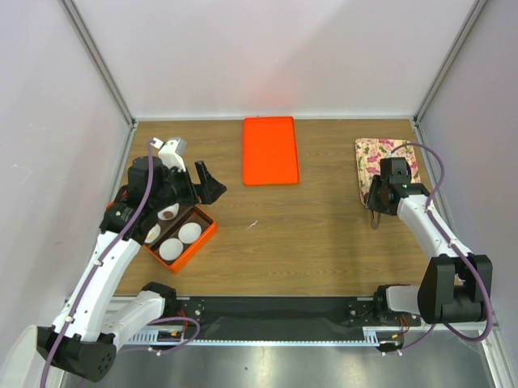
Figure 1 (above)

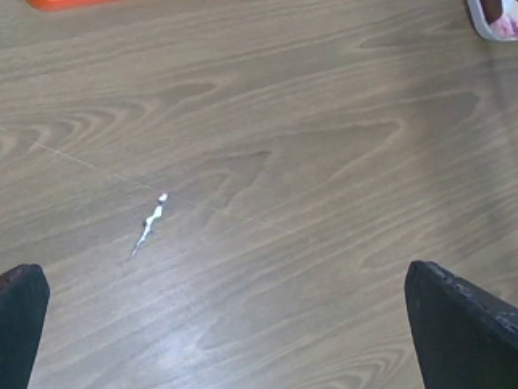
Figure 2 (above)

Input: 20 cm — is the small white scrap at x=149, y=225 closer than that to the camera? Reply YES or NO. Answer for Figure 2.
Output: NO
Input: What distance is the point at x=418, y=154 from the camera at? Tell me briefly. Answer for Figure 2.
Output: It's roughly 54.6 cm from the lens.
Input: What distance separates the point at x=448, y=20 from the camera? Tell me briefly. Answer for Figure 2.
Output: Depth: 59.3 cm.
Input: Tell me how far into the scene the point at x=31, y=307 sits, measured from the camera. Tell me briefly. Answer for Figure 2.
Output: It's 13.8 cm away.
